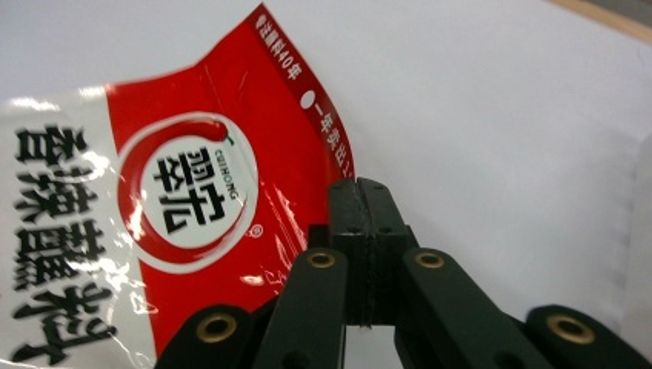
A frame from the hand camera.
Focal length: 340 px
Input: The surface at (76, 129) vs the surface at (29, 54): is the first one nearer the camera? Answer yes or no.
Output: Yes
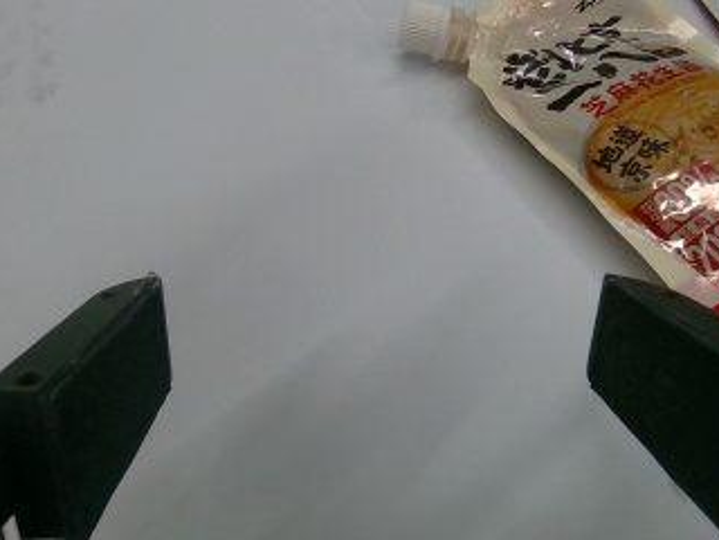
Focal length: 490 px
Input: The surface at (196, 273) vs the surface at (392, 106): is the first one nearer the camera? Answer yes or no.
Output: Yes
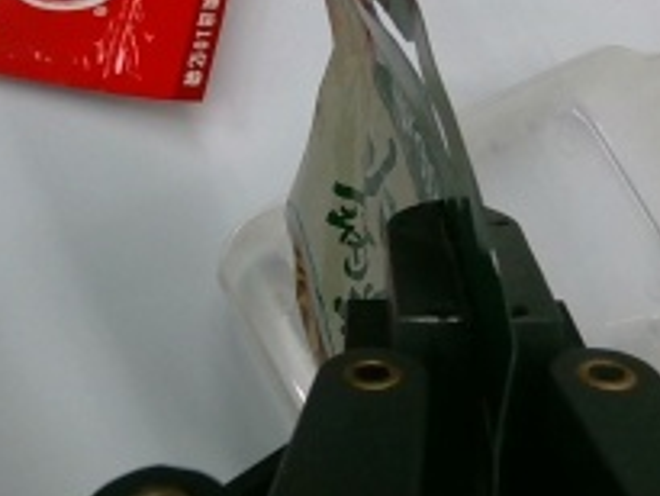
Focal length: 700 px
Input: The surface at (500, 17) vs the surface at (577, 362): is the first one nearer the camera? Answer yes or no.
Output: No
